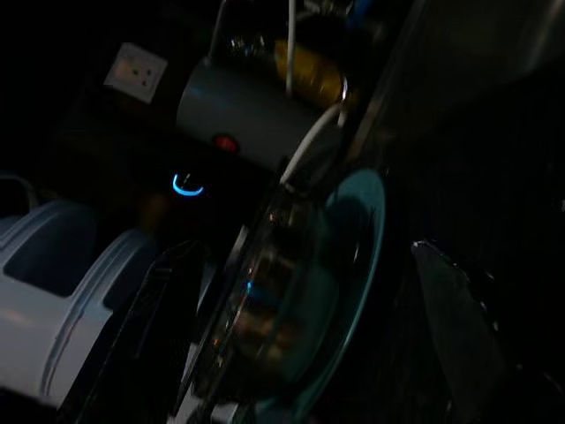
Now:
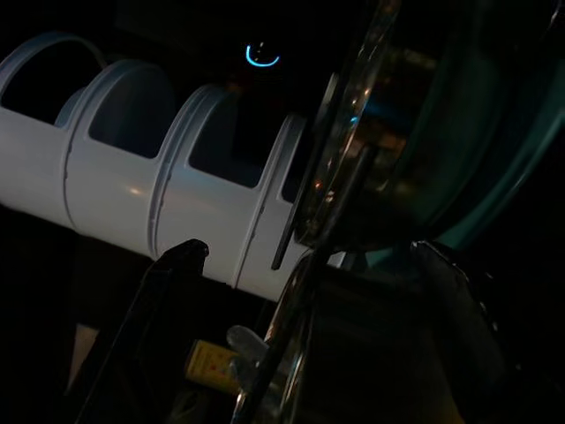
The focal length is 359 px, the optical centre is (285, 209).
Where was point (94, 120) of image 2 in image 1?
[13, 258]
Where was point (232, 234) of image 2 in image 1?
hidden
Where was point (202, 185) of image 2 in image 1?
hidden
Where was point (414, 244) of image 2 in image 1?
on the gripper
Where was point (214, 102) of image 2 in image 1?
[136, 246]
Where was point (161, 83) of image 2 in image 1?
[86, 221]
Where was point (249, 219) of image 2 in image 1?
hidden
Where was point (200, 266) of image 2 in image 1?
on the gripper
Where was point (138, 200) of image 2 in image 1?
[41, 338]
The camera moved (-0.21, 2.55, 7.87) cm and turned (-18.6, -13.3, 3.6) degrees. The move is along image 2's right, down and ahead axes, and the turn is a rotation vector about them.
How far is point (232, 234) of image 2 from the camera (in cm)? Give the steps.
Same point in image 1: hidden, so can't triangulate
Estimated depth ≈ 38.2 cm
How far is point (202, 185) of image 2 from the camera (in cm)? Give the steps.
Same point in image 1: hidden, so can't triangulate
Estimated depth ≈ 38.3 cm
